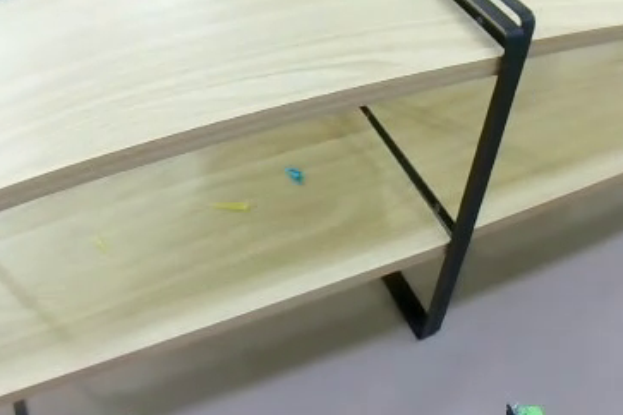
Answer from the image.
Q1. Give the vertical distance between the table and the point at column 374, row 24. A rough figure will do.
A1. Approximately 34 centimeters

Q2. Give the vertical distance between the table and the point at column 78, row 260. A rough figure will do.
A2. Approximately 16 centimeters

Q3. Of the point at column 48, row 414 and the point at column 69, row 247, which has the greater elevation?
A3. The point at column 69, row 247

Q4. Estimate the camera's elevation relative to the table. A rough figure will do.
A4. Approximately 55 centimeters

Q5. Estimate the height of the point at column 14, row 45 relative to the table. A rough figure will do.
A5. Approximately 34 centimeters

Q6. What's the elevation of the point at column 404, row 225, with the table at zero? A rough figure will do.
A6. Approximately 16 centimeters

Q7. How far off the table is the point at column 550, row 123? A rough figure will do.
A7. Approximately 16 centimeters

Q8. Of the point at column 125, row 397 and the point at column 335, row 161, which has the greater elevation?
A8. The point at column 335, row 161

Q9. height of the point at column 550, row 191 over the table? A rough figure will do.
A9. Approximately 16 centimeters

